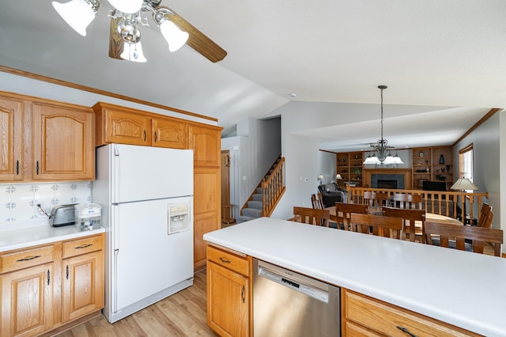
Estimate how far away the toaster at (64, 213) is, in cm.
231.6
